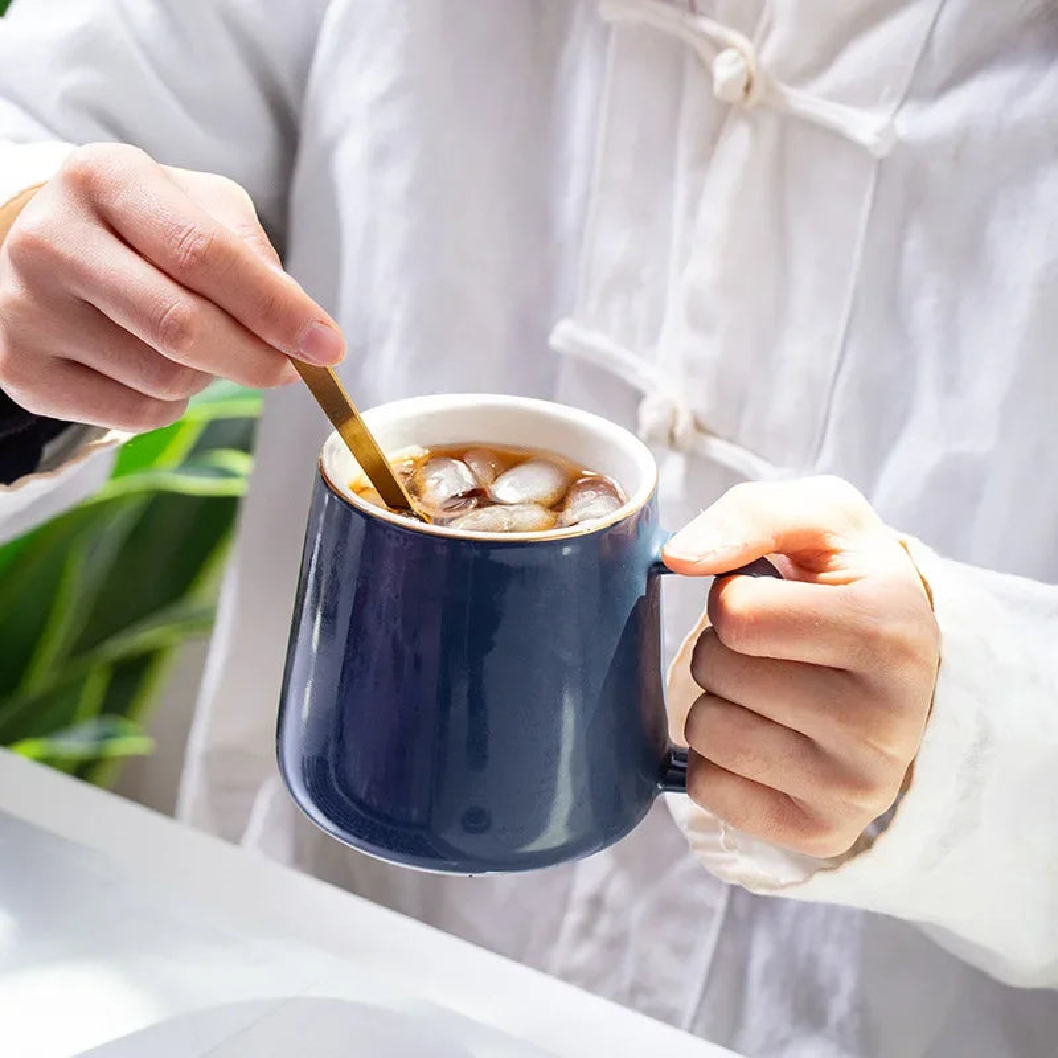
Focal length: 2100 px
The picture puts the ice cube seen at (x=507, y=519) at a depth of 52.4 centimetres.
The camera's distance to the gold metal spoon seen at (x=357, y=437) comes out to 52.2 centimetres.
The navy blue ceramic mug seen at (x=480, y=660) has a depth from the camera of 49.7 centimetres.
The distance between the lens and point (x=985, y=815) is 62.2 centimetres.
The camera is separated from point (x=845, y=237) by 69.8 centimetres.
